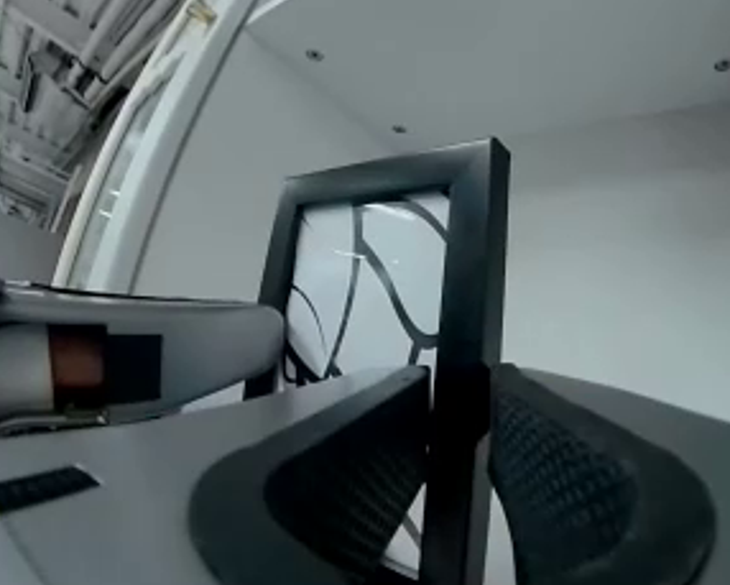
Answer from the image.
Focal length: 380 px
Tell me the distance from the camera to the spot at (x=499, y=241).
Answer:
Roughly 4.5 inches.
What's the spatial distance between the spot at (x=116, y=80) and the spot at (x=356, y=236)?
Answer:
Roughly 108.8 inches.
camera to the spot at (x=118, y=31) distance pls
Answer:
Roughly 67.4 inches.
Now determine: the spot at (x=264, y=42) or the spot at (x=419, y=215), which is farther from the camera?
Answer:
The spot at (x=264, y=42).
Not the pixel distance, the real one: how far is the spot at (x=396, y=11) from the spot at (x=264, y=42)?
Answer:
Roughly 5.2 inches.
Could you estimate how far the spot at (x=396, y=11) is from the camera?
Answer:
Roughly 9.6 inches.
